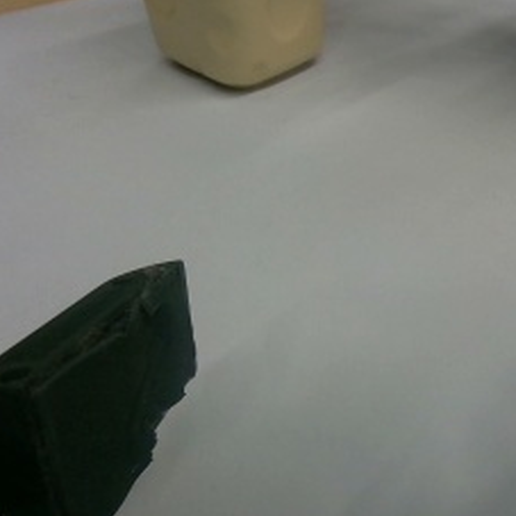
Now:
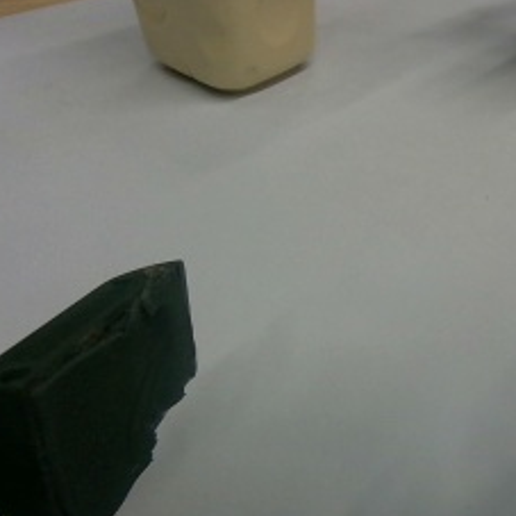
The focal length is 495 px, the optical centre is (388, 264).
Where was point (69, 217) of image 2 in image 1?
[77, 210]
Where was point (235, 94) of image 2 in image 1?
[243, 90]
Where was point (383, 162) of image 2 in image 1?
[390, 159]
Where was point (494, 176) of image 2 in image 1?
[501, 174]
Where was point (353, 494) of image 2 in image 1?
[359, 489]
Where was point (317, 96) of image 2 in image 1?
[324, 93]
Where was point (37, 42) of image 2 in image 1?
[46, 37]
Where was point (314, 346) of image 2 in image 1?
[321, 342]
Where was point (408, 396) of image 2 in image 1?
[414, 393]
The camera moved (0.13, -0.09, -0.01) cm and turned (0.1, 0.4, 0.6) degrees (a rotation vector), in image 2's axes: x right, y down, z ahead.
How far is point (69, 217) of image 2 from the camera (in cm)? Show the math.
Match in image 1: (77, 210)
Lens distortion: small
With the camera's turn undone = (77, 210) rotated by (-0.1, -0.4, -0.6) degrees = (72, 214)
Disparity in x = 72 − 69 = 3 px, too small to triangulate
Depth ≈ 20.7 cm
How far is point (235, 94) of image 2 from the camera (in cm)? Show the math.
Match in image 1: (243, 90)
Lens distortion: small
With the camera's turn undone = (243, 90) rotated by (-0.1, -0.4, -0.6) degrees = (238, 92)
Disparity in x = 238 − 235 = 3 px, too small to triangulate
Depth ≈ 28.6 cm
